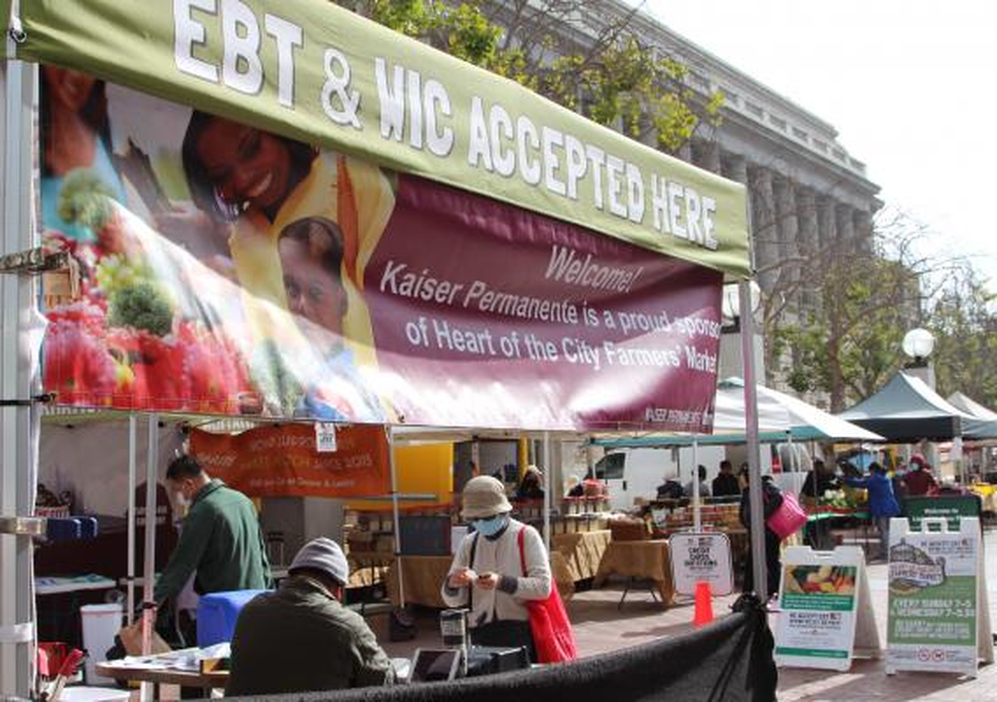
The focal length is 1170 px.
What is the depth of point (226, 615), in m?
5.992
